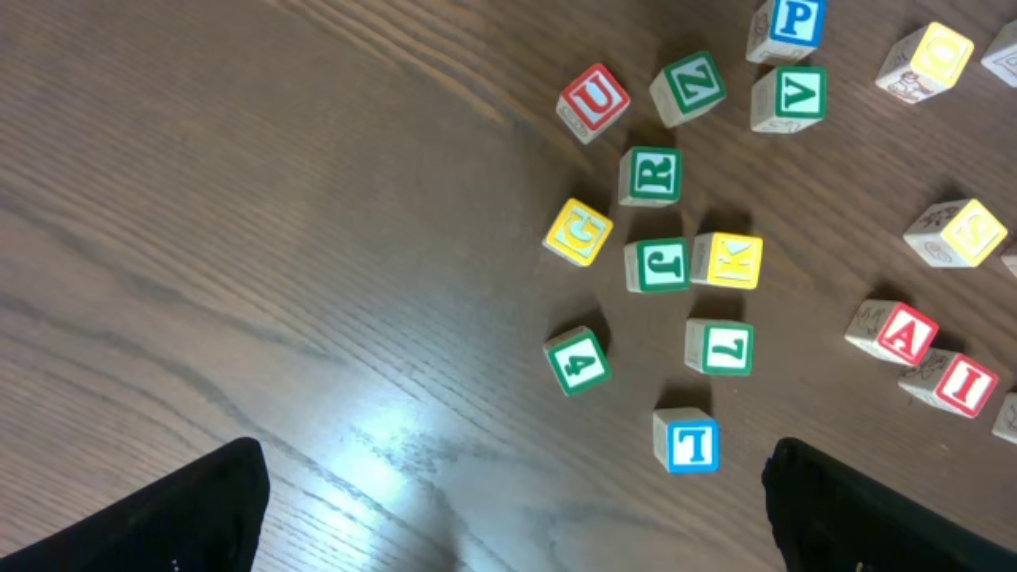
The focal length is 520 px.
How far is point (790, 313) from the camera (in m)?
0.332
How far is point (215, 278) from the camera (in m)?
0.327
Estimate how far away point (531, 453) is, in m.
0.332
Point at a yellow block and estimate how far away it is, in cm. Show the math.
Position in the image: (580, 229)
Opposite edges: (565, 256), (592, 209)
Size in the image = √((592 - 565)² + (256 - 209)²) = 54 px
Physical size ≈ 3.1 cm
Distance from the camera = focal length · physical size / size in the image = 520 · 3.1 / 54 = 29.9 cm
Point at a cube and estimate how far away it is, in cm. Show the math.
Position in the image: (687, 88)
Opposite edges: (675, 62), (698, 114)
Size in the image = √((698 - 675)² + (114 - 62)²) = 57 px
Physical size ≈ 3.3 cm
Distance from the camera = focal length · physical size / size in the image = 520 · 3.3 / 57 = 30.1 cm
